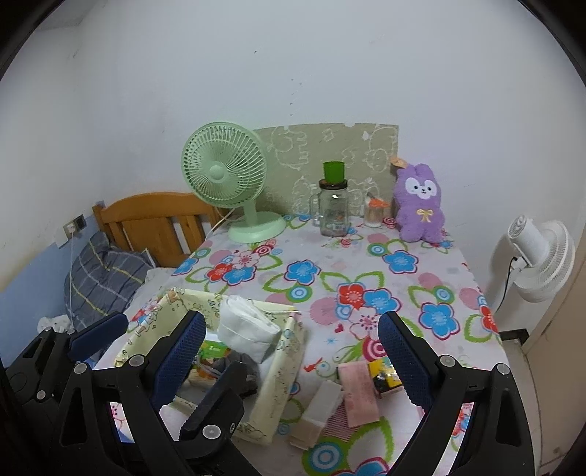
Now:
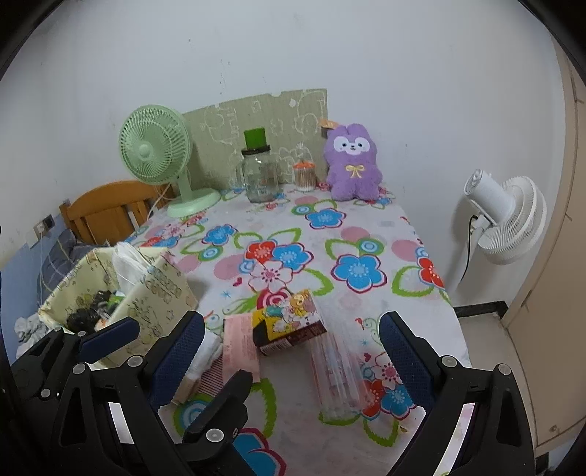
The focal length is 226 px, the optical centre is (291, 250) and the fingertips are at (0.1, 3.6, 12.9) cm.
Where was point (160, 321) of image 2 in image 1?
[288, 379]
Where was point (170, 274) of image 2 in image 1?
[297, 333]
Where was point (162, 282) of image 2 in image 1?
[293, 343]
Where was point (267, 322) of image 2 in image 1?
[387, 372]
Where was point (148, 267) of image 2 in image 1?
[273, 326]
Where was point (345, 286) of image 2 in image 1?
[431, 334]
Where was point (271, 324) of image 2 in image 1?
[389, 374]
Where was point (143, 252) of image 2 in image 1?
[259, 307]
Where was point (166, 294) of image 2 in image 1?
[293, 352]
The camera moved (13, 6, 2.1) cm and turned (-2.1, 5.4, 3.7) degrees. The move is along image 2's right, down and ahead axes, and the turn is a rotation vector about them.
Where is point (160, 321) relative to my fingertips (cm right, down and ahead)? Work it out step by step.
Same point in image 1: (288, 379)
Lens distortion: too large to triangulate
Depth by eye ≈ 21.1 cm
Right of the camera ≈ -14.5 cm
Down from the camera ≈ 7.8 cm
From the fingertips = (right, down, depth) - fingertips = (-14.5, 7.8, 21.1) - (0.1, 3.6, 12.9) = (-14.6, 4.2, 8.2) cm
If I closed now, would that point be between the fingertips? no
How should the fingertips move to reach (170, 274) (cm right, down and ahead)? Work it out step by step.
Same point in image 1: (297, 333)
Lens distortion: too large to triangulate
Depth by eye ≈ 23.5 cm
Right of the camera ≈ -14.0 cm
Down from the camera ≈ 2.8 cm
From the fingertips = (right, down, depth) - fingertips = (-14.0, 2.8, 23.5) - (0.1, 3.6, 12.9) = (-14.1, -0.8, 10.6) cm
If I closed now, would that point be between the fingertips? no
